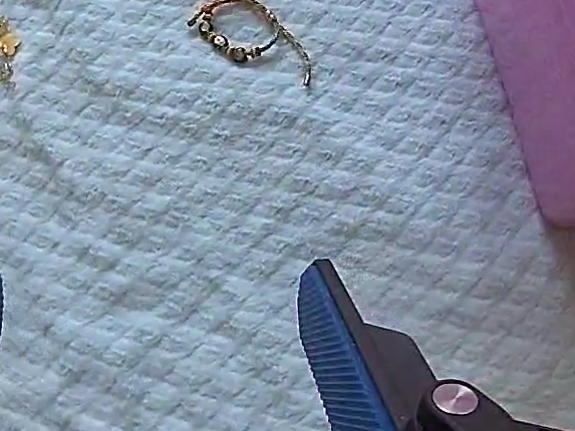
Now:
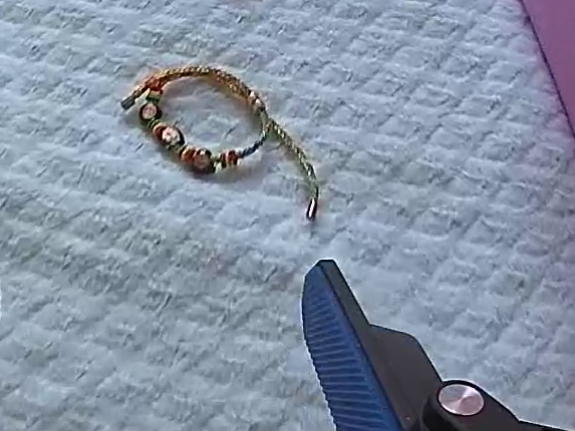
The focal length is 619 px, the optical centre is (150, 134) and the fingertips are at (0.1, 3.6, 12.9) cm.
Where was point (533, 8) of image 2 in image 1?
out of view
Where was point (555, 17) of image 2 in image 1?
out of view
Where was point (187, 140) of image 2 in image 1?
[229, 42]
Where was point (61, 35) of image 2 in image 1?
out of view
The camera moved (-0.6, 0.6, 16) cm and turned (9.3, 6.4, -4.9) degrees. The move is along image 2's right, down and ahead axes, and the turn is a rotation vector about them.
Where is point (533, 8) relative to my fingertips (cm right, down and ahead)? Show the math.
Match in image 1: out of view, so can't triangulate
Depth by eye ≈ 24.7 cm
Right of the camera ≈ 18.1 cm
Down from the camera ≈ -6.0 cm
From the fingertips = (right, down, depth) - fingertips = (18.1, -6.0, 24.7) - (0.1, 3.6, 12.9) = (18.0, -9.6, 11.8) cm
Between the fingers? no
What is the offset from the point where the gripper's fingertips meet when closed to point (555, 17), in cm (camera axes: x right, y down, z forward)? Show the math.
Match in image 1: out of view, so can't triangulate
Depth by eye ≈ 22.3 cm
Right of the camera ≈ 17.6 cm
Down from the camera ≈ -5.1 cm
From the fingertips = (right, down, depth) - fingertips = (17.6, -5.1, 22.3) - (0.1, 3.6, 12.9) = (17.5, -8.7, 9.4) cm
Between the fingers? no
